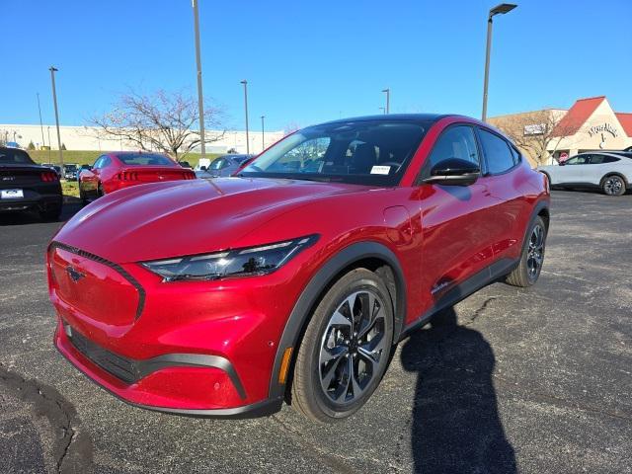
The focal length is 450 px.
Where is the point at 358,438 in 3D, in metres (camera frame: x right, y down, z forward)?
(0.21, 0.98, 2.17)

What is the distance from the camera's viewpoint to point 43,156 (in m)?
59.2

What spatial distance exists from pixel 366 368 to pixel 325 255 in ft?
2.67

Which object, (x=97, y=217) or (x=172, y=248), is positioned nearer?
(x=172, y=248)

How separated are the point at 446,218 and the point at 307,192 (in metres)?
0.99

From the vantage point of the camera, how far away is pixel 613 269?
18.0 feet

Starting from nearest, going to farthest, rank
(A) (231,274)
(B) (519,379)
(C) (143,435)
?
1. (A) (231,274)
2. (C) (143,435)
3. (B) (519,379)

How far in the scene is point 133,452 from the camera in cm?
205

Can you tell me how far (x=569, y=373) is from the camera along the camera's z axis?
285cm

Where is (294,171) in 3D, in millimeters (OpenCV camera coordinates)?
(-152, -470, 3217)

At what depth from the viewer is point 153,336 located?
182 centimetres

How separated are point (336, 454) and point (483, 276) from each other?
6.54 ft

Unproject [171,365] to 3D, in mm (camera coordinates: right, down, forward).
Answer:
(-584, 520, 1814)

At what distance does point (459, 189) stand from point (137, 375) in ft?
7.55

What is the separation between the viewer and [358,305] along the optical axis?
91.9 inches

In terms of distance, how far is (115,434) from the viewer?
2178mm

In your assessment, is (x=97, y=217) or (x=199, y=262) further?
(x=97, y=217)

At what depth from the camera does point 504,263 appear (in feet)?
12.6

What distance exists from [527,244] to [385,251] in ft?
8.51

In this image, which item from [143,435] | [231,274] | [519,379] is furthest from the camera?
[519,379]

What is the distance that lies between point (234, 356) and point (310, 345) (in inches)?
15.2

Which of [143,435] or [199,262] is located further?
[143,435]

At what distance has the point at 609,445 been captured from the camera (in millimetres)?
2131
